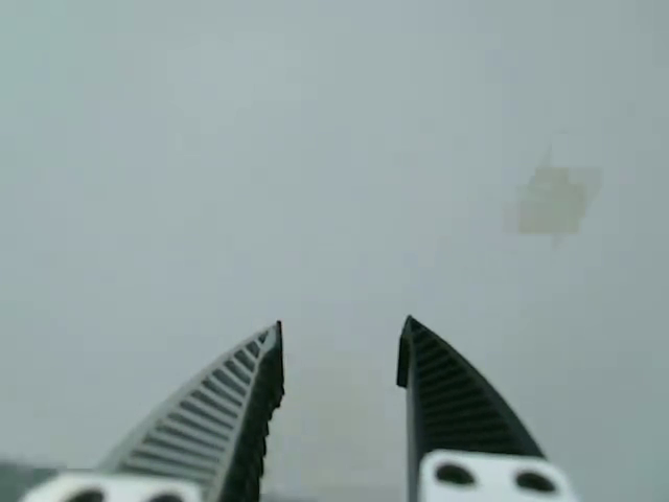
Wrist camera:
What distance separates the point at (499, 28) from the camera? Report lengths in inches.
I'd estimate 12.7 inches.

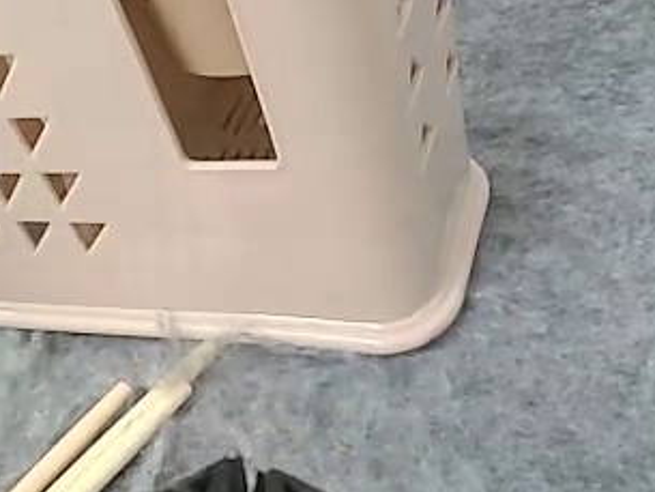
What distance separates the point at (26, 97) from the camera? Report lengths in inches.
I'd estimate 8.2 inches.

